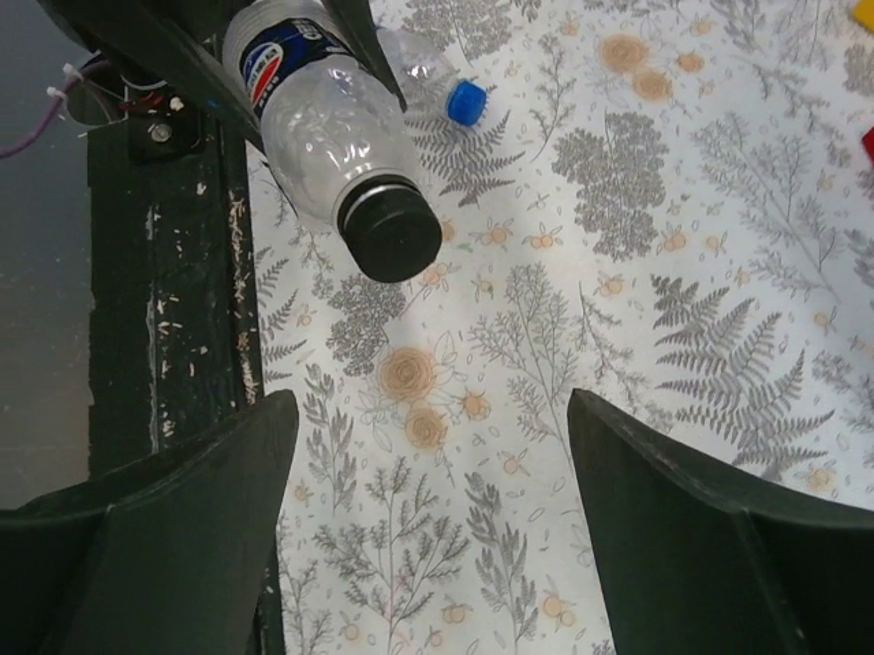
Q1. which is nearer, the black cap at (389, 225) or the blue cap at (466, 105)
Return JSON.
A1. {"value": "black cap"}

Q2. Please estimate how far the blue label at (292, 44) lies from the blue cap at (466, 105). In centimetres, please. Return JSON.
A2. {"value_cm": 22.9}

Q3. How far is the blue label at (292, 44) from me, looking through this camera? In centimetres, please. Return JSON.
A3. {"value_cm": 19.8}

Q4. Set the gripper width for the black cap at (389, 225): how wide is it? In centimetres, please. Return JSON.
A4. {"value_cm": 2.7}

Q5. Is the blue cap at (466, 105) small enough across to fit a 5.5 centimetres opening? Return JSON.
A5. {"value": true}

